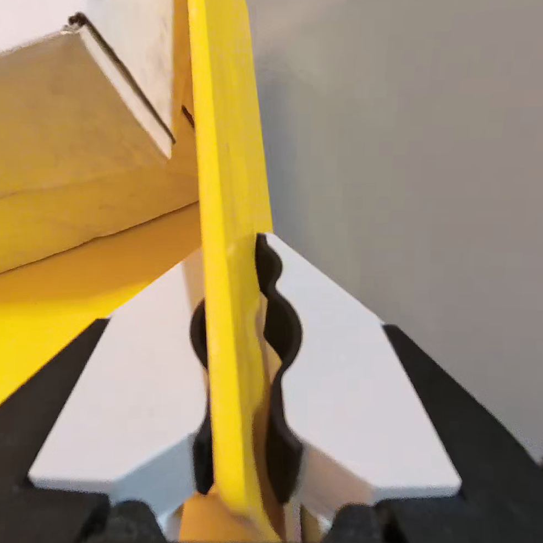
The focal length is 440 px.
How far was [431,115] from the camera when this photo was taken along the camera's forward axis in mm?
203

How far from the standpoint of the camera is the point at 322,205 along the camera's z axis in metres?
0.217

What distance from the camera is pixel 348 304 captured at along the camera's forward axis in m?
0.101

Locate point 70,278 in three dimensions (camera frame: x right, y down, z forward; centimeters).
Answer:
(-10.4, 0.4, 22.3)

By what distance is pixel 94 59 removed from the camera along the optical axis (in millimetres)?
131

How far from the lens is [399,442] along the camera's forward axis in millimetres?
71

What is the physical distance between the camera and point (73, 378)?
79mm

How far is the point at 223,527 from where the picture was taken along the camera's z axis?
0.341 ft

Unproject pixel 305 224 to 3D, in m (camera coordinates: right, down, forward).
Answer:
(0.016, -0.023, 0.219)

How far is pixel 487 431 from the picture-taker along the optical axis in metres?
0.074

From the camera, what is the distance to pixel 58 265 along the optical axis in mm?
228
